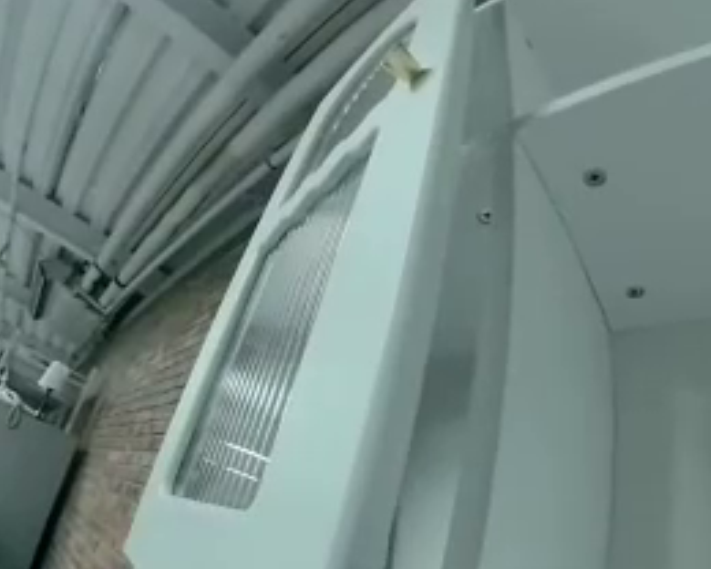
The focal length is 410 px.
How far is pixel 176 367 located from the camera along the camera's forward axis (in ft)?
4.75

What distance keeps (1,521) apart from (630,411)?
2.42 meters

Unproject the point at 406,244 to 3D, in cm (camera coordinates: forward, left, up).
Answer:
(14.4, -1.7, 1.4)

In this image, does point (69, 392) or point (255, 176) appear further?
point (69, 392)

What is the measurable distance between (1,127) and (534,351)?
3.09 metres

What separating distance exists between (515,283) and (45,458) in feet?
7.72

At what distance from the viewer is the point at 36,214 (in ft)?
8.05

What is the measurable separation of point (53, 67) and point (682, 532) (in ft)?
8.59

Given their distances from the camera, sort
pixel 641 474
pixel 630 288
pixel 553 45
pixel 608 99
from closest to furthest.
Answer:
pixel 608 99, pixel 641 474, pixel 630 288, pixel 553 45

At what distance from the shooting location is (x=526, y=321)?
197 mm

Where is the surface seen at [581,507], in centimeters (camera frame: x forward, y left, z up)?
(21.8, -14.5, -13.0)

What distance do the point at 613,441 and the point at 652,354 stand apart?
9.1 centimetres

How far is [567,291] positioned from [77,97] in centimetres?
242.8

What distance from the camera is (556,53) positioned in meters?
0.48

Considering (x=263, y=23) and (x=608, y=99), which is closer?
(x=608, y=99)

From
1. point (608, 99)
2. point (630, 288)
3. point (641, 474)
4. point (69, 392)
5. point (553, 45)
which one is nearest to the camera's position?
point (608, 99)

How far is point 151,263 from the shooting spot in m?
2.15

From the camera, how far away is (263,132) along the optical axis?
56.20 inches

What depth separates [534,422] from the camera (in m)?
0.18

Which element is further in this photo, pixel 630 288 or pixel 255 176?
pixel 255 176

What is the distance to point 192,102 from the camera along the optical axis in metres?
1.84

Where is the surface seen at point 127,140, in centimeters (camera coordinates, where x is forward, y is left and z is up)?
(206.2, 117.5, 81.2)

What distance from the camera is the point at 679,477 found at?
0.868 ft
